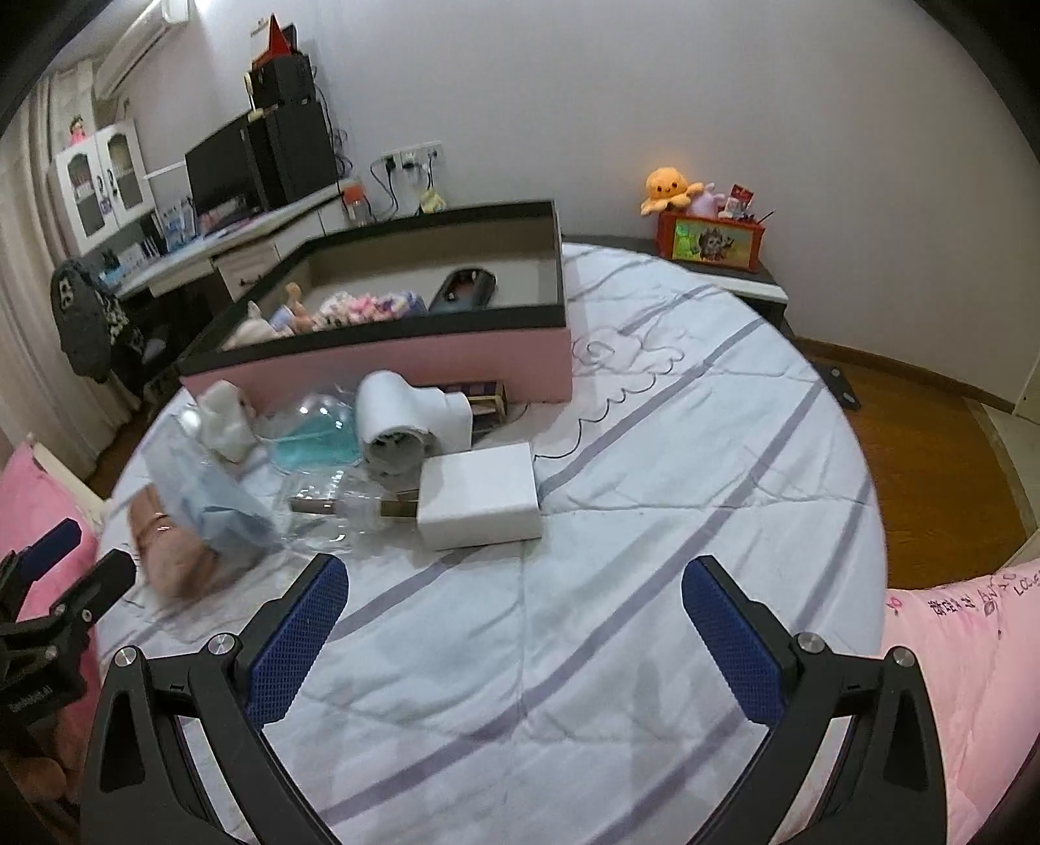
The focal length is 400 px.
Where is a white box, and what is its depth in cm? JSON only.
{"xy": [478, 498], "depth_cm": 16.0}
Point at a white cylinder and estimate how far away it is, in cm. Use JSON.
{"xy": [403, 416], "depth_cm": 16.1}
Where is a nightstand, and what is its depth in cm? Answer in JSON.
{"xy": [748, 277], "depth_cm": 98.5}
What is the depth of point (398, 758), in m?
0.105
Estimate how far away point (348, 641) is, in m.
0.138
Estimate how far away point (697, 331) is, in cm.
25.4
